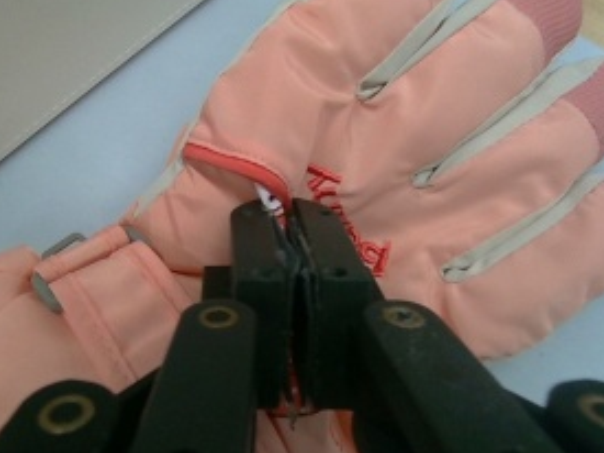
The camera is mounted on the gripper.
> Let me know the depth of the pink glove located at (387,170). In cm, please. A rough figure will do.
11 centimetres
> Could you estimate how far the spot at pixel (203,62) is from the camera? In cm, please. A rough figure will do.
16 centimetres
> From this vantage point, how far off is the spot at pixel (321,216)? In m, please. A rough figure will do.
0.10 metres
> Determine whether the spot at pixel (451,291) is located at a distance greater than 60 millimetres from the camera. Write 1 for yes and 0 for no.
1
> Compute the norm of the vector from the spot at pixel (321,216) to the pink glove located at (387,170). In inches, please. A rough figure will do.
1 inch
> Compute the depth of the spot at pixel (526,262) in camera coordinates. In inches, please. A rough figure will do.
4 inches
